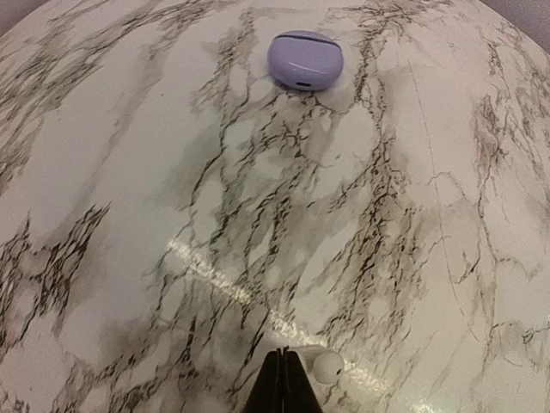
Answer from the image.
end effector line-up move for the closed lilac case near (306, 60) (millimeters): right: 14, then up: 104
